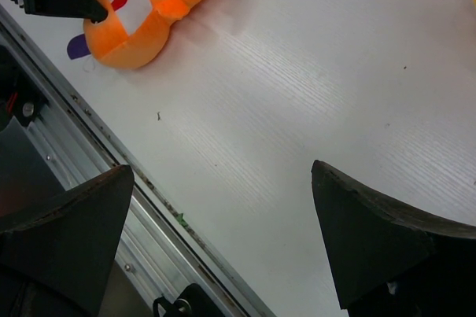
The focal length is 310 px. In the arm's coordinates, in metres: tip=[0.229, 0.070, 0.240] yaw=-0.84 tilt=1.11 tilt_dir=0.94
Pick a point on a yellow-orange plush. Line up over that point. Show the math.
Yellow-orange plush: at (144, 0)
Spot straight below the gripper: (306, 181)
Offset right in the picture ~ -0.178 m
Offset up in the picture ~ 0.230 m
Picture right, in the arm's axes = (cos(yaw), sin(yaw)) = (cos(-0.84), sin(-0.84)) = (0.667, -0.745)
Picture up, in the arm's axes = (-sin(yaw), cos(yaw)) = (0.745, 0.667)
Move = offset right * picture right + offset up * picture up = -0.178 * (0.667, -0.745) + 0.230 * (0.745, 0.667) = (0.053, 0.286) m
Target = tip + move = (0.229, 0.070) + (0.053, 0.286) = (0.282, 0.356) m
Distance to move = sqrt(0.053**2 + 0.286**2) = 0.291 m
Lined up before the move (within 0.02 m)? 0.291 >= 0.02, so no
